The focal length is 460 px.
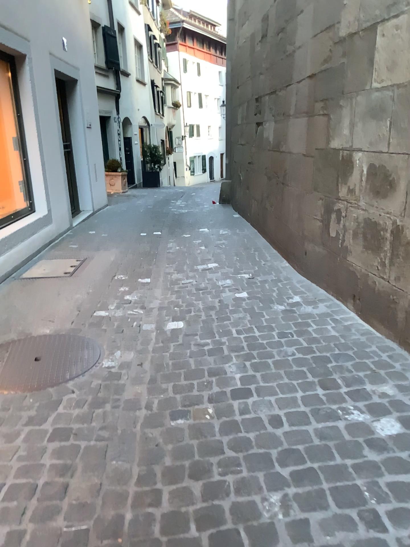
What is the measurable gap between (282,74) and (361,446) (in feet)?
12.0

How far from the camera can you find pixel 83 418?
6.70 feet

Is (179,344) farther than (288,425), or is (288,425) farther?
(179,344)

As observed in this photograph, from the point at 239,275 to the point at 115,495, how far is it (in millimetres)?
2495

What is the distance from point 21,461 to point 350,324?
1939 mm

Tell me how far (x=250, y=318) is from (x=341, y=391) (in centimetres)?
99

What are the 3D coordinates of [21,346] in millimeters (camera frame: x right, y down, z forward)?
(-1108, 477, 2771)

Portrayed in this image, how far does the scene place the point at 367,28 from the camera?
2.67m

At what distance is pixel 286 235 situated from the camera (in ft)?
14.4

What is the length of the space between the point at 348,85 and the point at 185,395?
217cm

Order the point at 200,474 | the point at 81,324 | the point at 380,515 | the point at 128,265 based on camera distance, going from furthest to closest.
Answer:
the point at 128,265, the point at 81,324, the point at 200,474, the point at 380,515

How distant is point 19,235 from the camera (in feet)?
14.6

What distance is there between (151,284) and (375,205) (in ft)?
6.35

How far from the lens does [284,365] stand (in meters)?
2.38

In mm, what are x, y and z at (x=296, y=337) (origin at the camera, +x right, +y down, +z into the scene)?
(544, 411, 2682)

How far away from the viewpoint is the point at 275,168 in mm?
4746

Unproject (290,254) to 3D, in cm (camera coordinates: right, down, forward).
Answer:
(80, -12, 425)

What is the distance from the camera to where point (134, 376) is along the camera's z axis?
2.41 metres

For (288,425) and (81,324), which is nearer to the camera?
(288,425)

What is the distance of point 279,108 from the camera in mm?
4488

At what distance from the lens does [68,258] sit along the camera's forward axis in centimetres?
466

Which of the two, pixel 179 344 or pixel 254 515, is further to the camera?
pixel 179 344

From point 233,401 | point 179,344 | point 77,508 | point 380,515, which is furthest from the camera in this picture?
point 179,344
